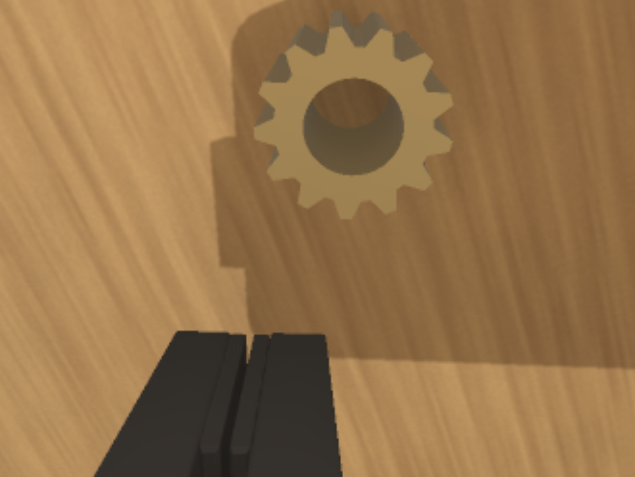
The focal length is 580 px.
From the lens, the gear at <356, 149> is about 8 cm away.
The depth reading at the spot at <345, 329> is 10 cm.
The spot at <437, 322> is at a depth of 10 cm.
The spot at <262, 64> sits 8 cm from the camera.
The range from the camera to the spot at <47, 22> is 8 cm.
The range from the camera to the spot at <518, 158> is 9 cm.
